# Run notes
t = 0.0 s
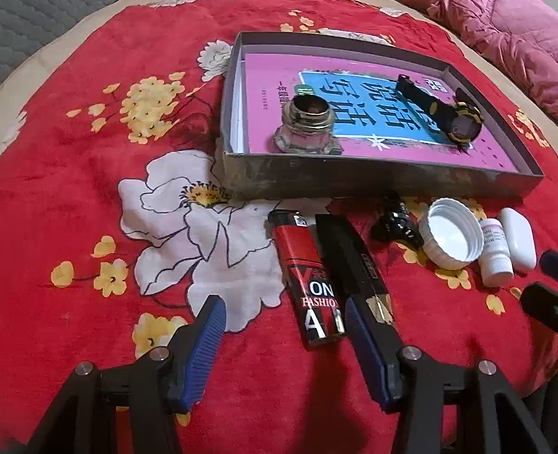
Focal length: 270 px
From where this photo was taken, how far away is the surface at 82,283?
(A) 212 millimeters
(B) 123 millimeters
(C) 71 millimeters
(B) 123 millimeters
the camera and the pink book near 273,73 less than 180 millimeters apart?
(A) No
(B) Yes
(A) No
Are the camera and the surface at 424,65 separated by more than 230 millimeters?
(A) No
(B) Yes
(B) Yes
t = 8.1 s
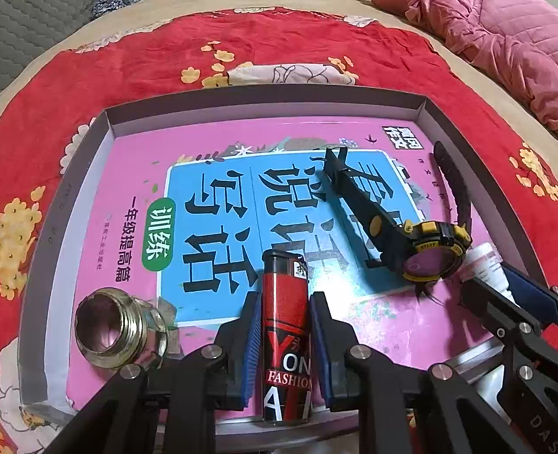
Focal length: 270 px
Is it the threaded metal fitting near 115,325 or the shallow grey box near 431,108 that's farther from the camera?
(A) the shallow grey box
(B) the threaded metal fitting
(A) the shallow grey box
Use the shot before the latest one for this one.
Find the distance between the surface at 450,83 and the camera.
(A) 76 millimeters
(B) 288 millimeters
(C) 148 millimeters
(B) 288 millimeters
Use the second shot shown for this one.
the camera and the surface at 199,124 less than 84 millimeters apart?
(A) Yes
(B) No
(B) No
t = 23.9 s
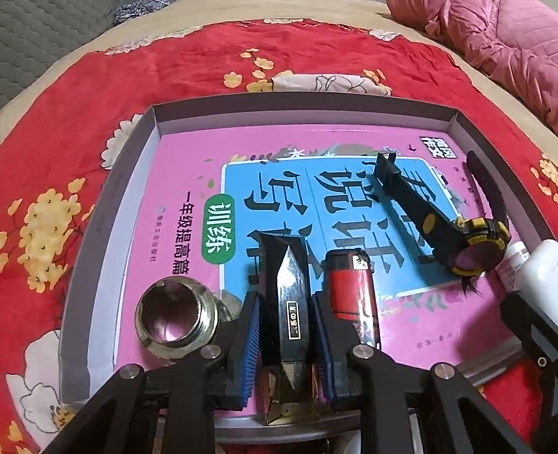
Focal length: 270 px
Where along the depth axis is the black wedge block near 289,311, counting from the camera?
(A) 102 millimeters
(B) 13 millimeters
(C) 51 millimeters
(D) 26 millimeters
(A) 102 millimeters
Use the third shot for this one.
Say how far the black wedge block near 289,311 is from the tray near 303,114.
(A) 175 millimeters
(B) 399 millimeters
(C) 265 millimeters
(A) 175 millimeters
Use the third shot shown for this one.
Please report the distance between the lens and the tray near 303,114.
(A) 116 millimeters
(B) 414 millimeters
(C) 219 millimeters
(C) 219 millimeters
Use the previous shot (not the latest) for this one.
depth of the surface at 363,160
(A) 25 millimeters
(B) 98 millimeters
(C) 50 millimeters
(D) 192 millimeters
(D) 192 millimeters
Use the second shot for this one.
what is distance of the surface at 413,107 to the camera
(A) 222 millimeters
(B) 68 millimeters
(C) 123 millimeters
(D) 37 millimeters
(A) 222 millimeters
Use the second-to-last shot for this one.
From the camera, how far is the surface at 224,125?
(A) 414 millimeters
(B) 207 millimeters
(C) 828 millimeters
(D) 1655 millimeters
(B) 207 millimeters
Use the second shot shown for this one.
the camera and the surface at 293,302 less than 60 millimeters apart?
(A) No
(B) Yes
(A) No
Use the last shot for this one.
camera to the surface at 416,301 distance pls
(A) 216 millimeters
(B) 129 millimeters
(B) 129 millimeters
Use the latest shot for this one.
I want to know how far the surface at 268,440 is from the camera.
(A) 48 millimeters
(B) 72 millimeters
(B) 72 millimeters
